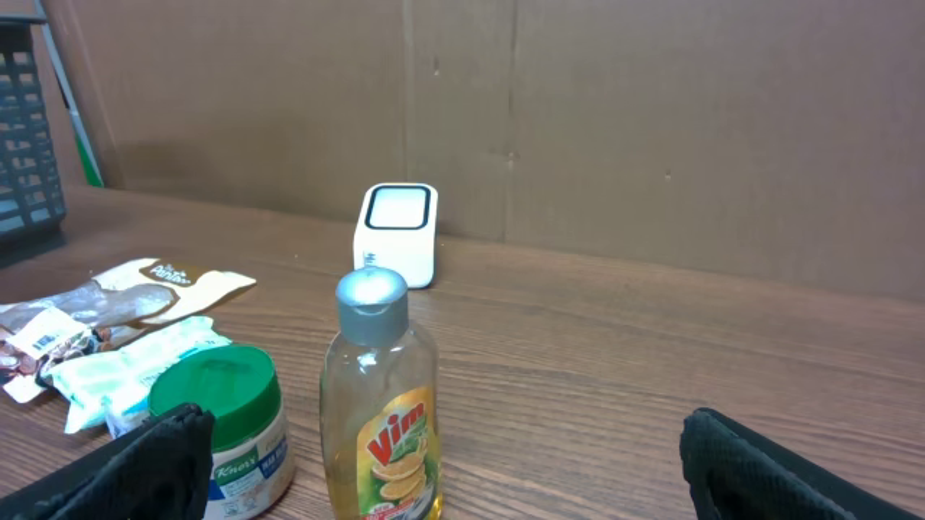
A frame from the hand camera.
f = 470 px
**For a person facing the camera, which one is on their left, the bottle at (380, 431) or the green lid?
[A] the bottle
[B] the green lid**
A

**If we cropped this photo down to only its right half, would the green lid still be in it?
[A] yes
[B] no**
B

